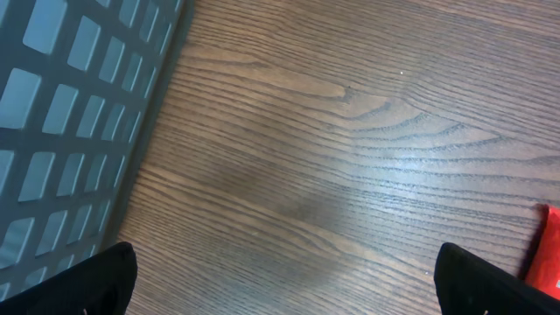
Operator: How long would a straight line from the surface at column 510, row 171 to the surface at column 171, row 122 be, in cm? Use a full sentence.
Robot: The vector from the surface at column 510, row 171 to the surface at column 171, row 122 has a length of 29.8 centimetres.
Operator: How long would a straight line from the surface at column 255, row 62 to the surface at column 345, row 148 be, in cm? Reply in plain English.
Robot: Straight-line distance, the surface at column 255, row 62 to the surface at column 345, row 148: 11.3 centimetres.
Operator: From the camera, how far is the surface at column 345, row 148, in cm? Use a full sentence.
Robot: Measured from the camera, the surface at column 345, row 148 is 24.7 centimetres away.
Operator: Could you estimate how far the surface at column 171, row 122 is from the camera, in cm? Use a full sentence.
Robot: Along the camera's viewing axis, the surface at column 171, row 122 is 26.5 centimetres out.
